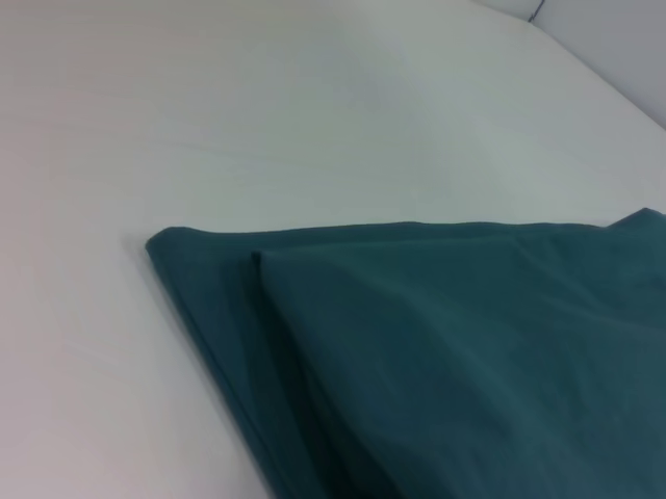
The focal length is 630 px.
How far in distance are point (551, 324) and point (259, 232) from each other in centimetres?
19.3

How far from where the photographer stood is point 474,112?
0.656 metres

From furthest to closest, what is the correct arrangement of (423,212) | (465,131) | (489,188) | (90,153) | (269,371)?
(465,131)
(489,188)
(423,212)
(90,153)
(269,371)

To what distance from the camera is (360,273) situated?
1.159 ft

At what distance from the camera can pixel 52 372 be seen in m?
0.232

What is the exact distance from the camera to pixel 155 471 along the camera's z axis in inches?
8.73

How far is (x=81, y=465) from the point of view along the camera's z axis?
212 mm

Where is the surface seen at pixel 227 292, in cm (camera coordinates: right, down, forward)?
(-4.6, 1.8, 29.8)

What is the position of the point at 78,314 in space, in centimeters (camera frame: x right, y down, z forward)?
(-9.9, 2.4, 25.6)

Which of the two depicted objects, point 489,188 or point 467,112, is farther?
point 467,112

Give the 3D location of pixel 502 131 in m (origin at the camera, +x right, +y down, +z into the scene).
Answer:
(0.178, -0.124, 0.646)

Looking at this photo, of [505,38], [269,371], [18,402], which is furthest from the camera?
[505,38]

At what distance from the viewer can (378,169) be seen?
465 mm

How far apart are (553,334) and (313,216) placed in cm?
16.3

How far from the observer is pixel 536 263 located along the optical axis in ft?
1.487

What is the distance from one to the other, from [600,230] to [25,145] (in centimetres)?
45.3

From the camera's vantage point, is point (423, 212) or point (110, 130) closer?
point (110, 130)

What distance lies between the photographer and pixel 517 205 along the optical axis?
1.712 feet

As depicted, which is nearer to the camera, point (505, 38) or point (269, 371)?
point (269, 371)

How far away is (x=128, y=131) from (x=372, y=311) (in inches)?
6.88

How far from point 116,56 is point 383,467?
12.76 inches

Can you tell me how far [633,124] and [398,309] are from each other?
0.731m

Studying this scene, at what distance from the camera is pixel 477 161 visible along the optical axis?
55.7cm
